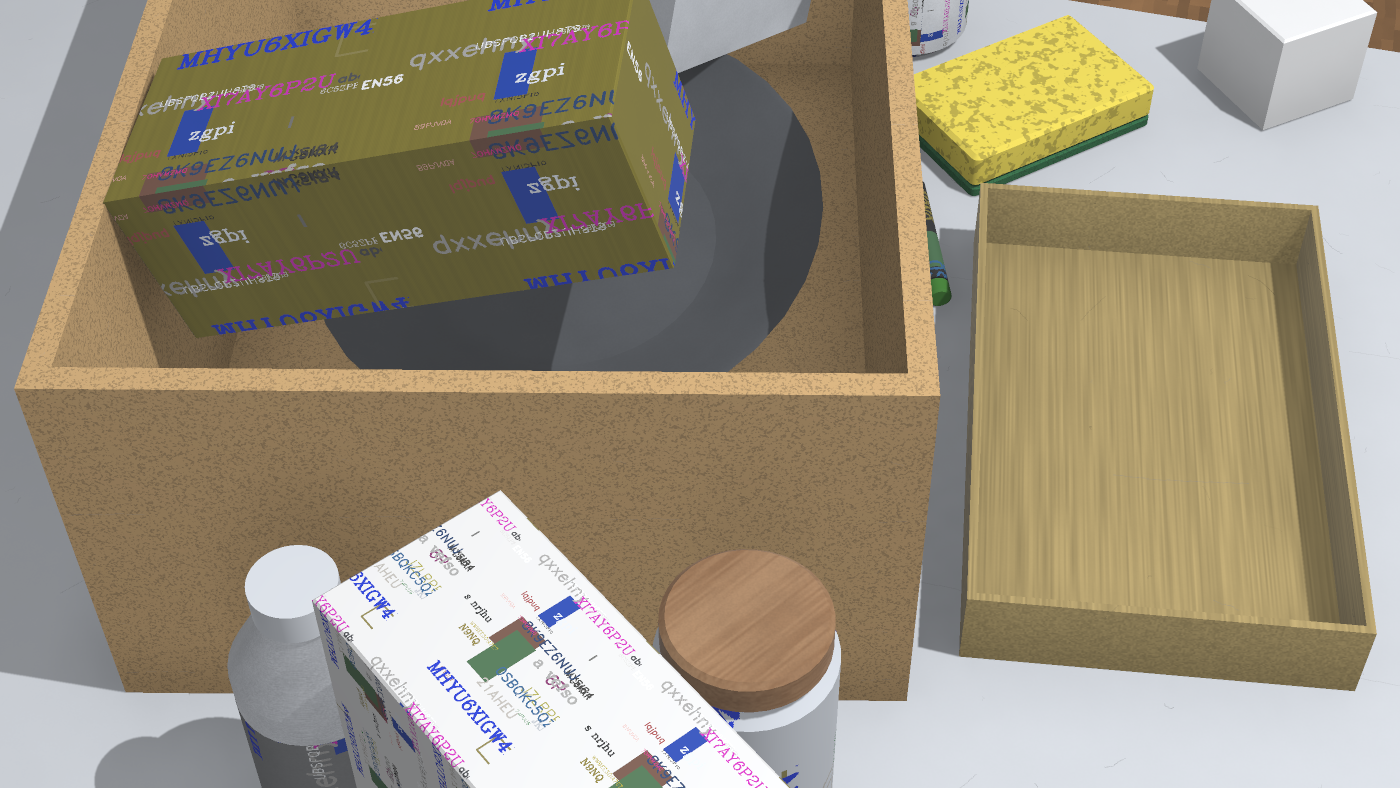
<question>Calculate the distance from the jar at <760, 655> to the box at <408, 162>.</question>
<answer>21.0 cm</answer>
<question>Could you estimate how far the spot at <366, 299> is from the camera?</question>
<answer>75.2 cm</answer>
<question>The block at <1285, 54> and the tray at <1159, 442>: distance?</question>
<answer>23.0 cm</answer>
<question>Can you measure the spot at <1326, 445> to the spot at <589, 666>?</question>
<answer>42.4 cm</answer>
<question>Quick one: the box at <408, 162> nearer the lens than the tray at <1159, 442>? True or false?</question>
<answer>True</answer>
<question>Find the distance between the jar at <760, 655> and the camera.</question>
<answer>62.8 cm</answer>
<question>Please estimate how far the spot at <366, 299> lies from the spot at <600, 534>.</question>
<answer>12.7 cm</answer>
